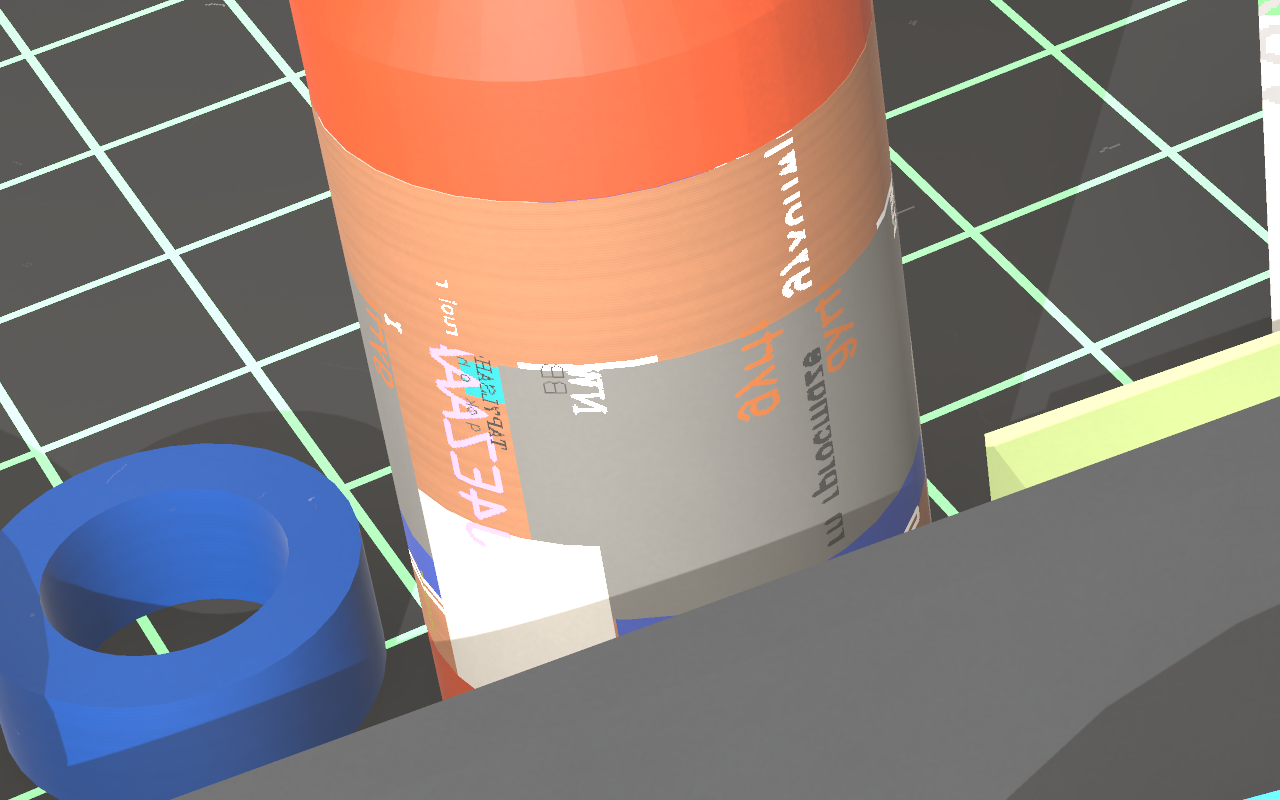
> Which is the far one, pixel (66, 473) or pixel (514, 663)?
Probably pixel (66, 473).
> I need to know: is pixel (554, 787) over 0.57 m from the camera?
no
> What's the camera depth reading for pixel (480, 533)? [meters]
That's 0.468 m.
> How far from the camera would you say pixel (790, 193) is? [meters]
0.440 m or so.
